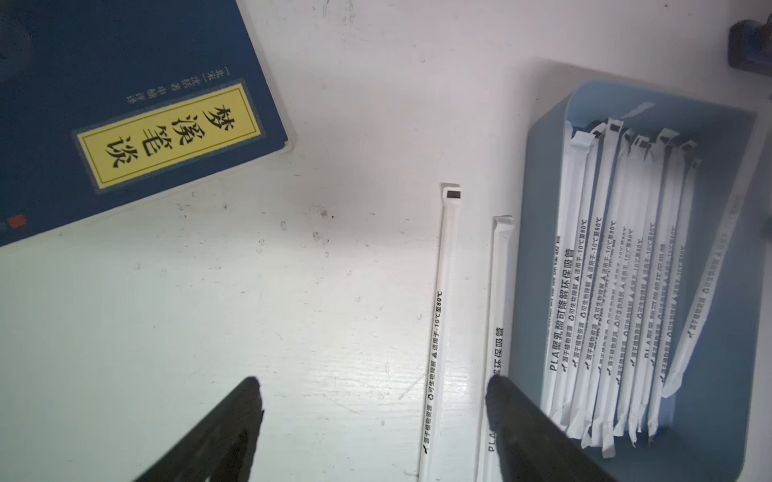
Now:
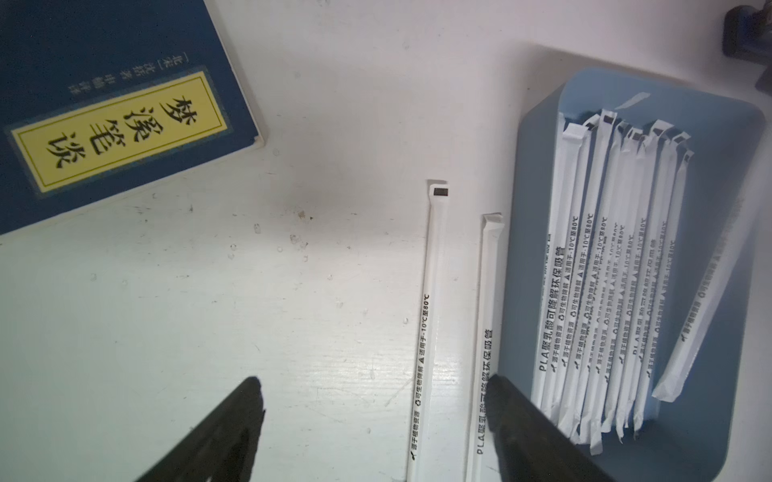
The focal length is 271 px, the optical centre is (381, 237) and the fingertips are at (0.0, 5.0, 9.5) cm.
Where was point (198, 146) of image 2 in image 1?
[234, 149]
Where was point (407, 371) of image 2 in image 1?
[420, 366]
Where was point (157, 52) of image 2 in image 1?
[202, 67]
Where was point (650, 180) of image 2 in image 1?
[658, 186]
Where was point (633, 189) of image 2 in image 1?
[641, 195]
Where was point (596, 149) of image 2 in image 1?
[603, 156]
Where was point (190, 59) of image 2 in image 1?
[231, 73]
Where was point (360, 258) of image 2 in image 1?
[377, 255]
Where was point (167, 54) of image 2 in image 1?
[211, 68]
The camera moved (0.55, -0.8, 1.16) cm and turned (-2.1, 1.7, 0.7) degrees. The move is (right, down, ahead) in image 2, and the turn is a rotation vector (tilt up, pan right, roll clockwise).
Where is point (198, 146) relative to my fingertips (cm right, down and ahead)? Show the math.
Match in image 1: (234, 149)
Lens distortion: small
Corrected for the turn = (234, 149) rotated by (2.1, -1.7, -0.7) degrees = (220, 138)
Parallax in x = 220 - 198 = 22 px
Pixels from centre = 220 - 381 = -161 px
Depth = (focal length * move right - pixels from centre * move ahead) / parallax = (271 * 0.55 - (-161) * 1.16) / 22 = (149.05 - (-186.76)) / 22 = 335.81 / 22 = 15.3 cm
Right of the camera ~ -10.4 cm
Down from the camera ~ -4.8 cm
Offset = (right, down, depth) - fingertips = (-10.4, -4.8, 15.3) - (0.0, 5.0, 9.5) = (-10.4, -9.8, 5.8) cm
Between the fingers? no
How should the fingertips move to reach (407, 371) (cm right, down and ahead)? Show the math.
Match in image 1: (420, 366)
Lens distortion: small
Corrected for the turn = (420, 366) rotated by (2.1, -1.7, -0.7) degrees = (413, 353)
Parallax in y = 353 - 371 = -18 px
Pixels from centre = 353 - 237 = 116 px
Depth = (focal length * move down - pixels from centre * move ahead) / parallax = (271 * (-0.8) - 116 * 1.16) / (-18) = (-216.8 - 134.56) / (-18) = -351.36 / (-18) = 19.5 cm
Right of the camera ~ 1.9 cm
Down from the camera ~ 9.1 cm
Offset = (right, down, depth) - fingertips = (1.9, 9.1, 19.5) - (0.0, 5.0, 9.5) = (1.9, 4.1, 10.0) cm
Between the fingers? no
